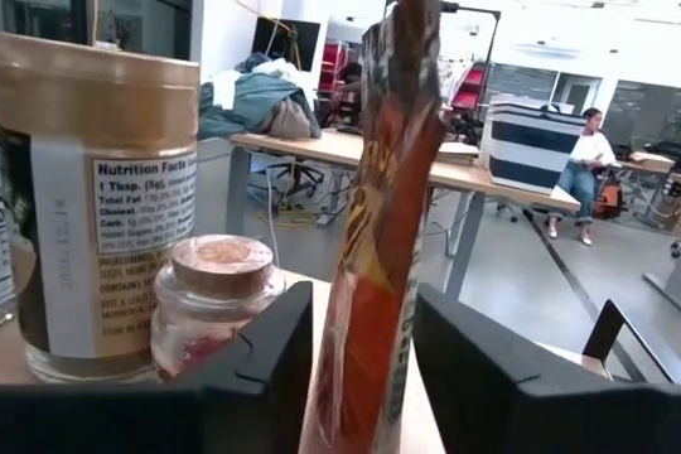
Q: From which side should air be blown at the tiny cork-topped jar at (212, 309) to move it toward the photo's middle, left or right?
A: left
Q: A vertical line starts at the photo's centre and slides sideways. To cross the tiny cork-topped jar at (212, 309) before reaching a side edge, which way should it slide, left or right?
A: left
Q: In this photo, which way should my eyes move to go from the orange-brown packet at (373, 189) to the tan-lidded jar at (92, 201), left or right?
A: left
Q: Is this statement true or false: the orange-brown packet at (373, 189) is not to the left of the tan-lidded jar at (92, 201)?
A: true
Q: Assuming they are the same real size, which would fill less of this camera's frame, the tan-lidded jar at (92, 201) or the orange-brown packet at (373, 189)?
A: the tan-lidded jar
